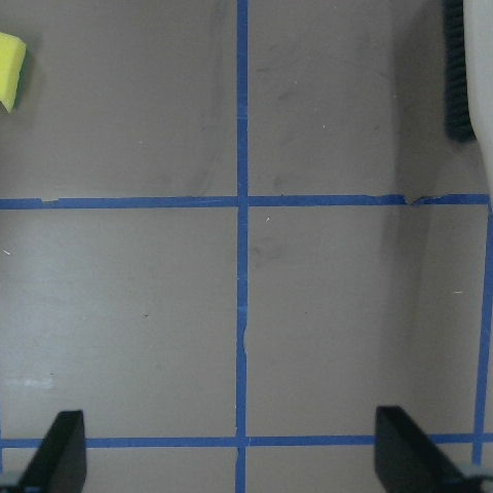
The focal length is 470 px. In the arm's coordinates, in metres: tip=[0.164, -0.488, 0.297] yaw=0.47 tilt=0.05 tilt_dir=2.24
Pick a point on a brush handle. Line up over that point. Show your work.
Brush handle: at (488, 17)
Going straight down, the gripper lands at: (209, 292)
Gap right in the image ≈ 0.227 m
Gap up in the image ≈ 0.227 m
Image right, in the arm's axes = (cos(yaw), sin(yaw)) = (cos(0.47), sin(0.47)) = (0.892, 0.453)
Image up, in the arm's axes = (-sin(yaw), cos(yaw)) = (-0.453, 0.892)
Move = gap right · image right + gap up · image up = 0.227 · (0.892, 0.453) + 0.227 · (-0.453, 0.892) = (0.100, 0.305) m
Target = tip + move = (0.164, -0.488) + (0.100, 0.305) = (0.264, -0.183) m
Length of the move = √(0.100² + 0.305²) = 0.321 m
Lined up before the move (within 0.02 m)? 0.321 ≥ 0.02, so no
